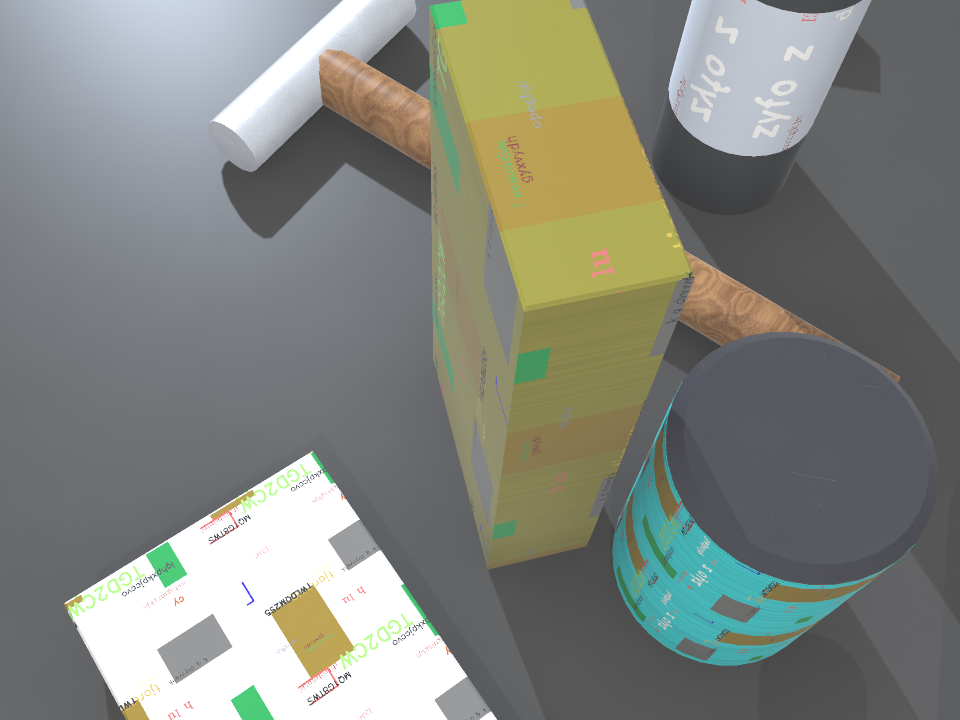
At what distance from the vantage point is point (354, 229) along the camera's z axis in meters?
0.445

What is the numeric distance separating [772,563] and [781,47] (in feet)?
0.617

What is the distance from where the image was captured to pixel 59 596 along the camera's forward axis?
1.215ft

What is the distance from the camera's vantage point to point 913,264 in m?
0.446

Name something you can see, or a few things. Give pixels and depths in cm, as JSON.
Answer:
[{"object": "box", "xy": [541, 267], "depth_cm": 22.0}]

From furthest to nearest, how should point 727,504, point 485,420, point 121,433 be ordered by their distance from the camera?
point 121,433 > point 485,420 > point 727,504

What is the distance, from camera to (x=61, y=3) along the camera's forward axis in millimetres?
498

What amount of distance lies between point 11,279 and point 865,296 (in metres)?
0.348

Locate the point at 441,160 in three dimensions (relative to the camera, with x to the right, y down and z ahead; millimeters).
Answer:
(-10, -54, 286)

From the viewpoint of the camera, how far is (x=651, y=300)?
0.226m

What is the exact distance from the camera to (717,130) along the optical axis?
412 millimetres

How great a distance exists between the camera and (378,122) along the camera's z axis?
0.448 metres

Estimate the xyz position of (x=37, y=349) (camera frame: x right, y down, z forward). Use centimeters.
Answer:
(-17.2, -0.4, 41.4)

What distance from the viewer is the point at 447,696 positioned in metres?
0.322

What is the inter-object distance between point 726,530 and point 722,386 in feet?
0.135

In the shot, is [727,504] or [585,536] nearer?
[727,504]

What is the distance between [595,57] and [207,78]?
0.282 metres

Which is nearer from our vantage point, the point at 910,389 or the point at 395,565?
the point at 395,565
